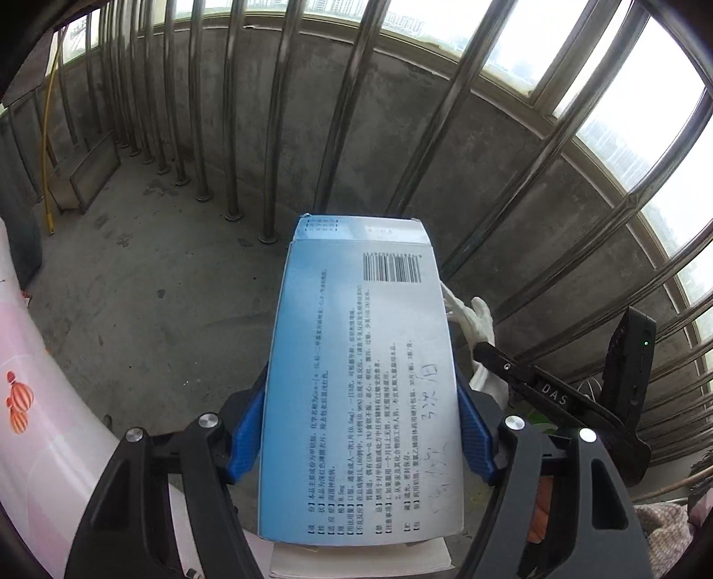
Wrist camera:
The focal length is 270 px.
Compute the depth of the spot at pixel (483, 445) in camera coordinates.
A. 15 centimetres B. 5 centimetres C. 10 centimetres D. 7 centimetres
D.

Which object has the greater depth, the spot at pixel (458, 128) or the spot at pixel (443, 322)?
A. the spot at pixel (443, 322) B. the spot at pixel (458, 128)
B.

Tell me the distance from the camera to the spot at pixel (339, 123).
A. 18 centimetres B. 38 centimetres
B.

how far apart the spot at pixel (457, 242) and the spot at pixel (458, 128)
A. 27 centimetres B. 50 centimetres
A.

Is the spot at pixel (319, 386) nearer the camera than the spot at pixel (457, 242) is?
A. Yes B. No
A.

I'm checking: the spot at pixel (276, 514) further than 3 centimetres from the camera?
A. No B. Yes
B.

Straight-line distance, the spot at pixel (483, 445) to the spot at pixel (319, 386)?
6 centimetres

